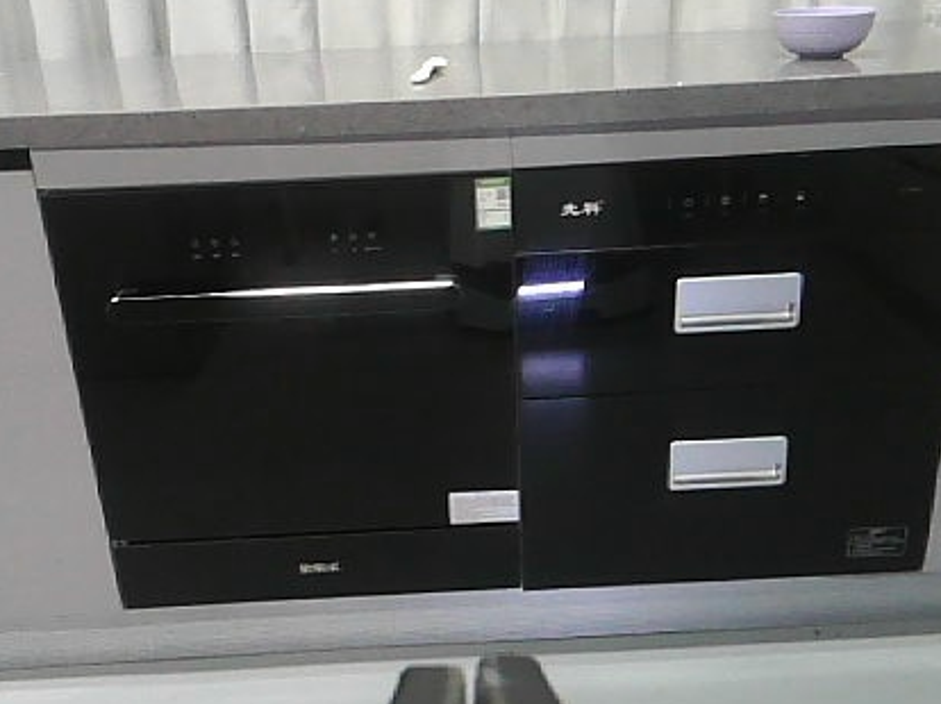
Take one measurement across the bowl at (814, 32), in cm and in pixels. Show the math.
Actual size ≈ 10.9 cm
Edges: (778, 32), (867, 32)
Apparent size = 867 - 778 = 89 px
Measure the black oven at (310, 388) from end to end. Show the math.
Actual size ≈ 56.9 cm
Edges: (82, 399), (511, 379)
Apparent size = sqrt((511 - 82)^2 + (399 - 379)^2) = 429 px
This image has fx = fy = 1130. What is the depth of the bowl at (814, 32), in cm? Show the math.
Depth = focal length * actual size / apparent size = 1130 * 10.9 / 89 = 138.4 cm
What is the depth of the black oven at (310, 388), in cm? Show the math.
Depth = focal length * actual size / apparent size = 1130 * 56.9 / 429 = 149.9 cm
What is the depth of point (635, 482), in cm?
158.8
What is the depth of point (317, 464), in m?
1.557
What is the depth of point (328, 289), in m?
1.443
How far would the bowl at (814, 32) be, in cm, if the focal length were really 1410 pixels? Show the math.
Depth = focal length * actual size / apparent size = 1410 * 10.9 / 89 = 172.7 cm
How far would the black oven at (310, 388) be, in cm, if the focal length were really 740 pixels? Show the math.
Depth = focal length * actual size / apparent size = 740 * 56.9 / 429 = 98.1 cm
